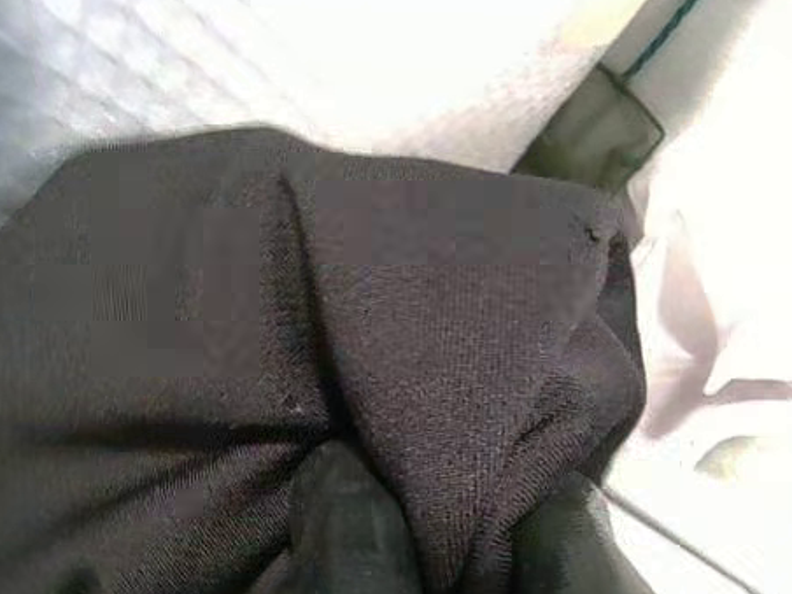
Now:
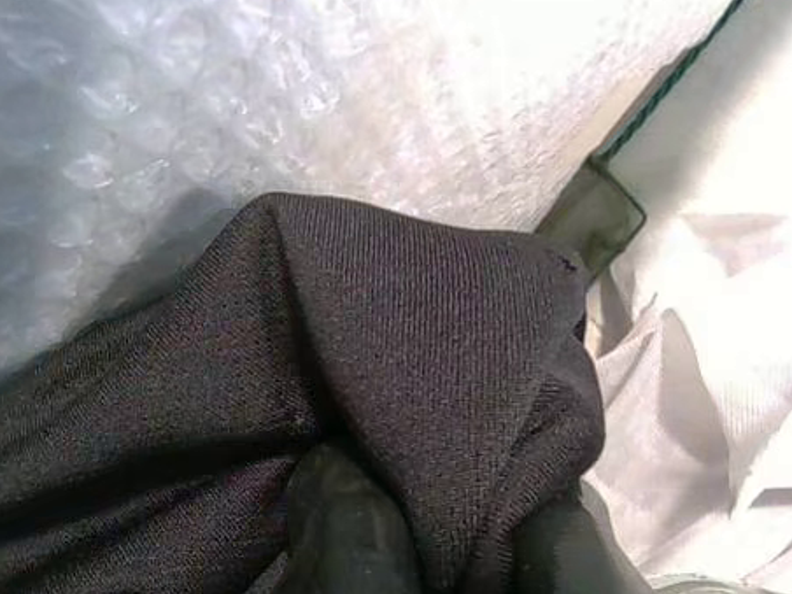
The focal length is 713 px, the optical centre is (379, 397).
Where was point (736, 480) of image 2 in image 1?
[724, 374]
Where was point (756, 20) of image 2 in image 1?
out of view
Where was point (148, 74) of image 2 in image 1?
out of view
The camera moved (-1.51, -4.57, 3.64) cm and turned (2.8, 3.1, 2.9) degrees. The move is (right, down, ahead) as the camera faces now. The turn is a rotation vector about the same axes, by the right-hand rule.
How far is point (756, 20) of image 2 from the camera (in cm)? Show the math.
Match in image 1: out of view, so can't triangulate
Depth: about 38.3 cm
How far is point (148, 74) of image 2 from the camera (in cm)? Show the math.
Match in image 1: out of view, so can't triangulate
Depth: about 7.9 cm
